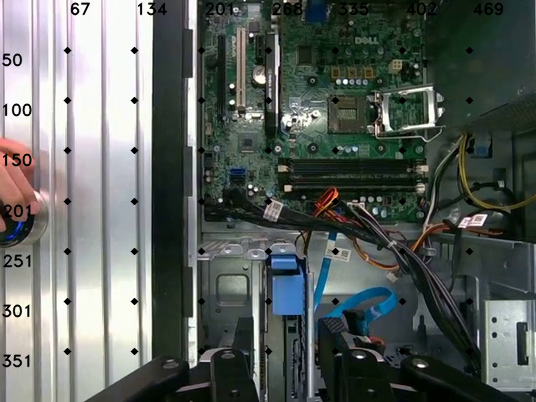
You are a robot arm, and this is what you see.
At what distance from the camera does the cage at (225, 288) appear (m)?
0.373 m
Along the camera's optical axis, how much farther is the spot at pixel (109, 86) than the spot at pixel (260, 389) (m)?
0.156 m
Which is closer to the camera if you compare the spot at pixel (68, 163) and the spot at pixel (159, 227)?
The spot at pixel (159, 227)
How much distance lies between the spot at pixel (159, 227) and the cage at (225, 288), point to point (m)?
0.188 m
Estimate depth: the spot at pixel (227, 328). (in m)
0.372 m
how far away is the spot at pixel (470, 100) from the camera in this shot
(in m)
0.298 m
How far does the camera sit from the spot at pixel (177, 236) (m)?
0.204 m
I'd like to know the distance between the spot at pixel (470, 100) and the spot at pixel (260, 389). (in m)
0.299 m
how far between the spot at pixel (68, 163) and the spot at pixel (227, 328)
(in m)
0.262 m
